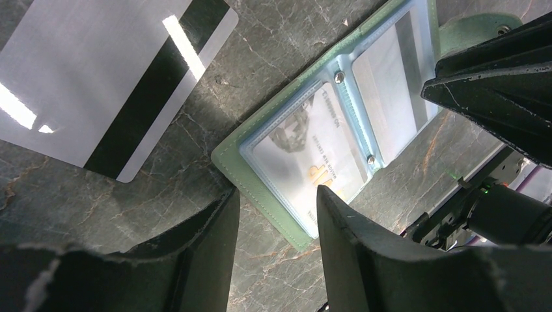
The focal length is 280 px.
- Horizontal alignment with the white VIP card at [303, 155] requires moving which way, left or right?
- Easy: right.
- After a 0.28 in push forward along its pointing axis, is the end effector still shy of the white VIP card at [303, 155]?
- Yes.
